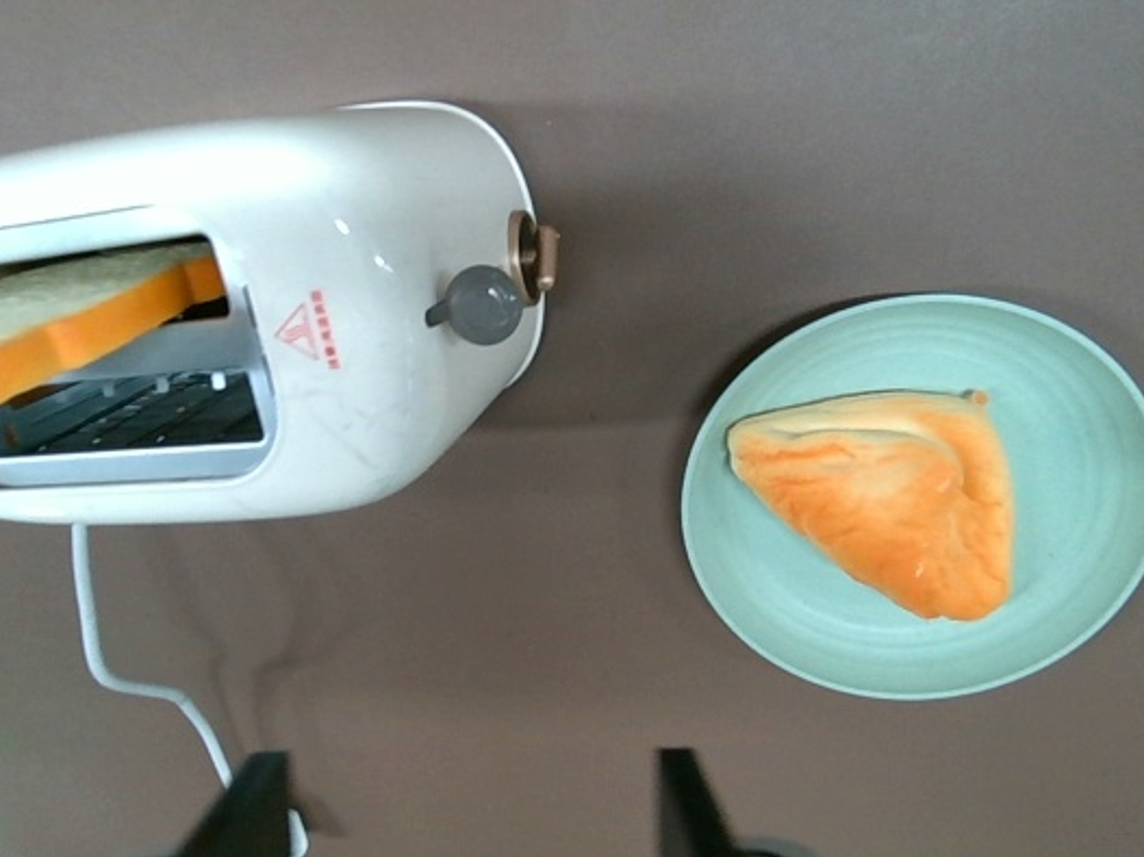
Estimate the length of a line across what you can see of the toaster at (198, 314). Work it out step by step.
Physical size ≈ 12.5 cm
Edge pixels: (177, 129), (223, 519)
Size in pixels = sqrt((223 - 177)^2 + (519 - 129)^2) = 393 px
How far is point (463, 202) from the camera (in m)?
0.293
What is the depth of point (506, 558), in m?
0.457
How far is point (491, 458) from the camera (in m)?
0.435
